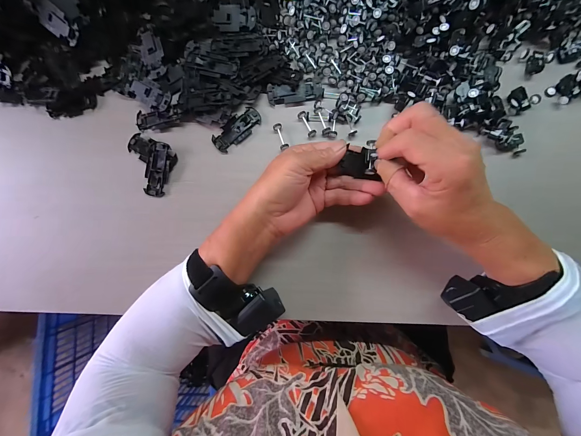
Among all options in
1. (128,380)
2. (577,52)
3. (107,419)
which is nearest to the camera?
(107,419)

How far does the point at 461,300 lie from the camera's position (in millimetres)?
240

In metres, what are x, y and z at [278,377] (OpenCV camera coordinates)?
(-0.012, 0.159, 0.254)

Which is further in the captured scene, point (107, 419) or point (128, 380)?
point (128, 380)

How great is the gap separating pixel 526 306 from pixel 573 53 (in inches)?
11.71

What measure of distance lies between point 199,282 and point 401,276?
220 millimetres

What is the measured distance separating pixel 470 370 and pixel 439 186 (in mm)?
1185

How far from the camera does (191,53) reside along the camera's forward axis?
0.31 m

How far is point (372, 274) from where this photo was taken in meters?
0.30

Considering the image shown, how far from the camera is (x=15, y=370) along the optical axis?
42.32 inches

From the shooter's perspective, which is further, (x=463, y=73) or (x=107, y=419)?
(x=463, y=73)

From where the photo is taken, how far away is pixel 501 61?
0.30 m

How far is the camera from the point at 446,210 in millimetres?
199

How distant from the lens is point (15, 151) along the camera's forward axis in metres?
0.37

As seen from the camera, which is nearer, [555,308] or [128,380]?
[555,308]

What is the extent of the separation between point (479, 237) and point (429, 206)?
0.05 metres

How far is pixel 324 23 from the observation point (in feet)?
1.00

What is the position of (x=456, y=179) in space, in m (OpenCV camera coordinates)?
(0.117, -0.027, 0.180)

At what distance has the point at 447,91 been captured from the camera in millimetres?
295

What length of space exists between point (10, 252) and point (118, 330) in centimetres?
30.5

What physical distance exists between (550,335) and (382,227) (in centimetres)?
16.8

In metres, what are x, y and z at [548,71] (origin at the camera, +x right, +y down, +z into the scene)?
(0.302, -0.172, 0.298)

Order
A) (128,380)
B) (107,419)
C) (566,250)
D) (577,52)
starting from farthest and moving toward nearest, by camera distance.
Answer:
(566,250) → (577,52) → (128,380) → (107,419)
